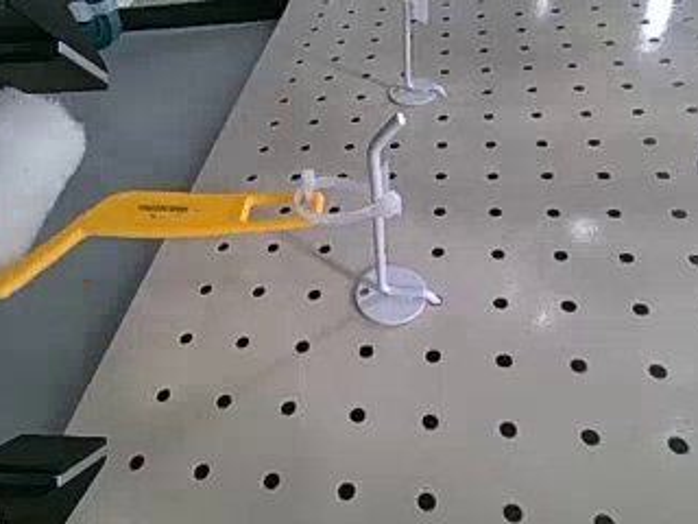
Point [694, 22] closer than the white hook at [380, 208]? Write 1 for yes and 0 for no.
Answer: 0
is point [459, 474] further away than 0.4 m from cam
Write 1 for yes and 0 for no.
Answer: 0
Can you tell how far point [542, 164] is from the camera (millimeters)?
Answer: Roughly 269 mm.
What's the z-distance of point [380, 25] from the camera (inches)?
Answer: It's about 16.0 in away.
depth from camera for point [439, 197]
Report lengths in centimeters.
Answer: 26.3 cm or so.
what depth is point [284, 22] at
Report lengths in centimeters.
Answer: I'd say 44.0 cm.
